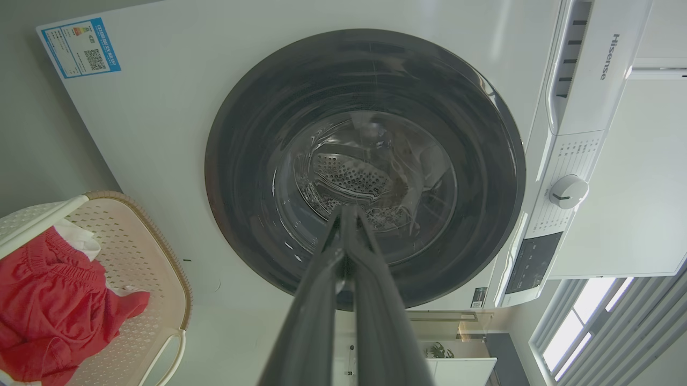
Work out how far the point at <223, 51> is from the camera's viewpoint. Answer in a sentence.
Answer:
From where the picture was taken, the point at <223, 51> is about 34.7 cm away.
Can you tell if the point at <365, 99> is closer to the camera than the point at <625, 195>? (Y/N)
Answer:
Y
With the point at <169, 32> as zero, what's the depth of the point at <563, 252>? Answer in a sentence.
Answer:
The range offset of the point at <563, 252> beyond the point at <169, 32> is 21.8 cm.
Between the point at <311, 221> and the point at <223, 51>, what's the distance? Answer in a sentence.
Answer:
The distance of the point at <311, 221> from the point at <223, 51> is about 30.4 cm.
Checking: how far is the point at <126, 275> from my camera right now? Answer in a sentence.
Answer:
From the look of it, the point at <126, 275> is 44.4 cm from the camera.
